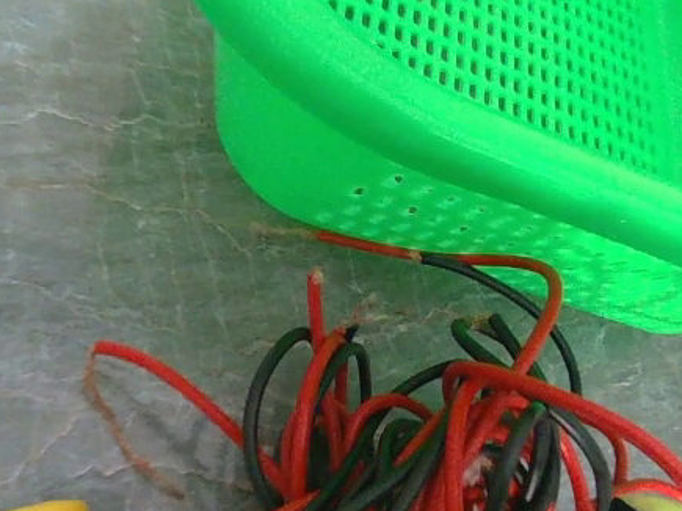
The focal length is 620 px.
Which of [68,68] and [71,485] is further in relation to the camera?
[68,68]

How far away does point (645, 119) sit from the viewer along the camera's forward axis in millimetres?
275

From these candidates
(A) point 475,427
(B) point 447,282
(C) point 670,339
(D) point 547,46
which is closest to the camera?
(A) point 475,427

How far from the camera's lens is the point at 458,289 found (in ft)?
0.678

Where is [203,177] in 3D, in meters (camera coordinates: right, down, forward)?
(-0.041, -0.023, 0.185)

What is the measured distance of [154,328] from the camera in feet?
0.532

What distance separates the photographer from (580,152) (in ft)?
0.340

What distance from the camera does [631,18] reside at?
0.989 ft

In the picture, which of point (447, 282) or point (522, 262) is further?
point (447, 282)

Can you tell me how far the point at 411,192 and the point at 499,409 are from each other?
0.170 ft

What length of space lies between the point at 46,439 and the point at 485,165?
0.117 m

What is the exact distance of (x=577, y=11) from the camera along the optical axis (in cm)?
28.7

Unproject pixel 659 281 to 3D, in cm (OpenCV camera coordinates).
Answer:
(8.5, 0.7, 16.4)

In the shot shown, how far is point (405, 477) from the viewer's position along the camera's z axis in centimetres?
11.0

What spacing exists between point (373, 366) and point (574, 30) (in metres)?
0.187

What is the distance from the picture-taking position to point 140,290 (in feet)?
0.540

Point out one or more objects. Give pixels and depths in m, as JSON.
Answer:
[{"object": "green basket", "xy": [502, 96], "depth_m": 0.244}]

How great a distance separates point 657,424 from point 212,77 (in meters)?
0.196
